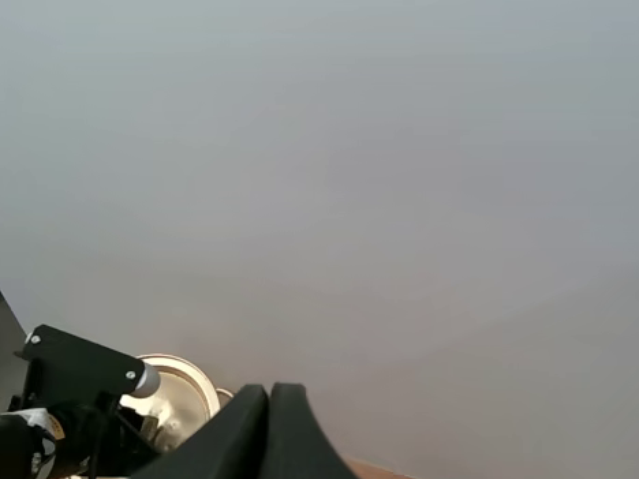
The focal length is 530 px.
distance from the point at 150,201 to the point at 589,423 (mm): 481
camera range to the point at 589,423 (mm): 474
straight-line distance the point at 6,329 to the point at 123,152 (mm): 2193
distance from camera to the point at 340,148 (mm): 431
the point at 83,161 camera depth (mm): 564
the point at 340,148–the point at 83,161 distance (mm): 297
